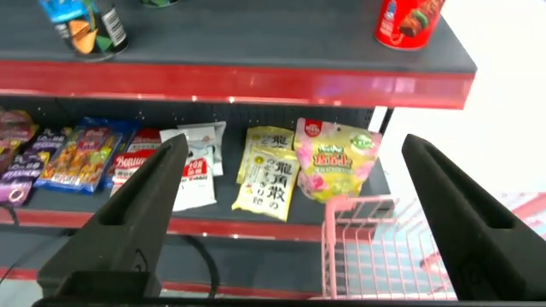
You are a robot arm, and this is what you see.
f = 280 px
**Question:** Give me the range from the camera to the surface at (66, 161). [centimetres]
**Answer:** 71.8cm

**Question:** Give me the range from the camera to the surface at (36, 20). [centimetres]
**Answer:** 41.5cm

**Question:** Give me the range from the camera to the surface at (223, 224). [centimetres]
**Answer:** 65.4cm

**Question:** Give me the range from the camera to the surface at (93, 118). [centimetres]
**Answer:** 81.5cm

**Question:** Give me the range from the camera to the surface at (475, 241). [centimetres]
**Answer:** 7.8cm

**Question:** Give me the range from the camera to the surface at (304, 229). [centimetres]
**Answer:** 63.9cm

